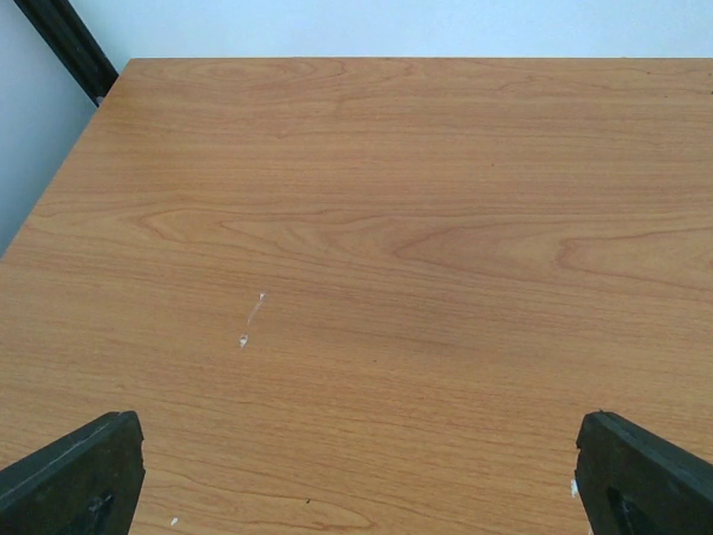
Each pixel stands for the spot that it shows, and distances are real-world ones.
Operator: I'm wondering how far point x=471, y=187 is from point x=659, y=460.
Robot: 0.289m
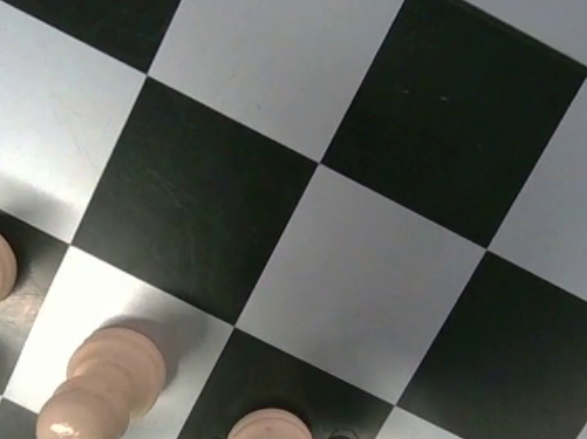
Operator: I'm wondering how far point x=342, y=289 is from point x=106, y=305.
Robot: 0.041m
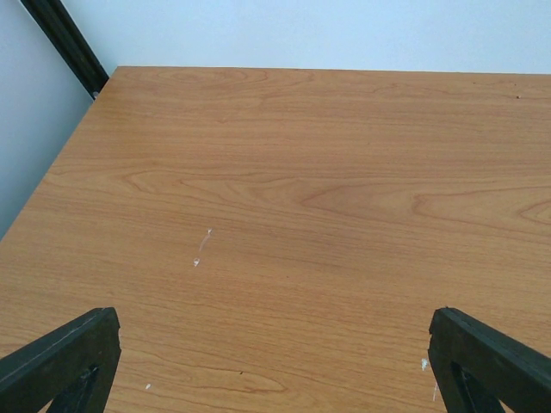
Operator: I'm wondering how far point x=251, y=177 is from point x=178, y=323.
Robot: 0.161m
